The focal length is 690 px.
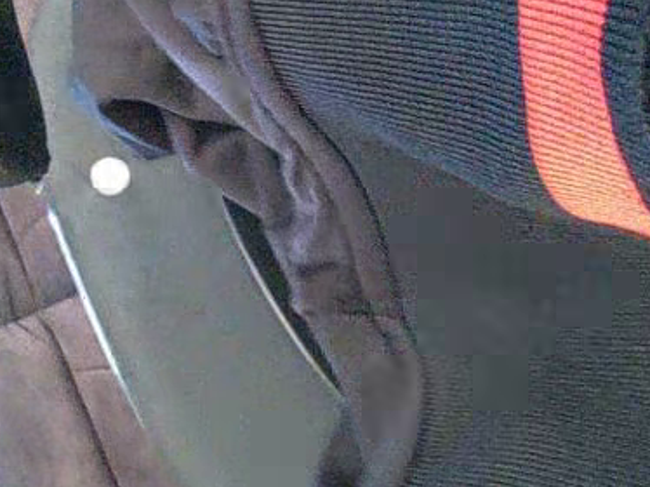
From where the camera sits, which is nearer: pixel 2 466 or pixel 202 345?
pixel 202 345

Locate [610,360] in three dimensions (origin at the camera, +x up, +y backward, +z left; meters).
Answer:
(-0.016, -0.098, -0.038)

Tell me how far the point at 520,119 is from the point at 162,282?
1.092 ft

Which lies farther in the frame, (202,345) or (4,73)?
(202,345)

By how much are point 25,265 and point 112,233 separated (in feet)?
2.051

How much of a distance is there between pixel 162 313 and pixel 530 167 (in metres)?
0.331

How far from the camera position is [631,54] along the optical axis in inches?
2.44

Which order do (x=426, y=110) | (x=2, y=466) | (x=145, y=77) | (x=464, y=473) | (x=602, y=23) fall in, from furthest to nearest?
(x=2, y=466), (x=145, y=77), (x=464, y=473), (x=426, y=110), (x=602, y=23)

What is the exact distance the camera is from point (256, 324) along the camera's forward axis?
1.205 feet

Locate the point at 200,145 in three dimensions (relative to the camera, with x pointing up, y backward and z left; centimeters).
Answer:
(4.0, -27.3, 5.0)

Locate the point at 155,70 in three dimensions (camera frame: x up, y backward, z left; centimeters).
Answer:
(6.5, -25.3, 6.4)

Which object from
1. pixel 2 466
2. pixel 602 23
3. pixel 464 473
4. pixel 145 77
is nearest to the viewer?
pixel 602 23

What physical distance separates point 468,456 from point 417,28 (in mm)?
64

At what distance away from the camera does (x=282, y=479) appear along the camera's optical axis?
36.4cm

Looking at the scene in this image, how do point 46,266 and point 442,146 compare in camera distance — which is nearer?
point 442,146

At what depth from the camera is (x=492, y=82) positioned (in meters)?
0.073

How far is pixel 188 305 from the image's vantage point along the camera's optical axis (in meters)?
0.380

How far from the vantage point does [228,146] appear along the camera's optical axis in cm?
26.6

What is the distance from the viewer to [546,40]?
0.215 ft

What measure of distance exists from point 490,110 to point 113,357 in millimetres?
366

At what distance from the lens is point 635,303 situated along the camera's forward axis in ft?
0.312

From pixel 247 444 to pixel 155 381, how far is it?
0.210 ft

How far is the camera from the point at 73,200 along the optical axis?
0.398 meters
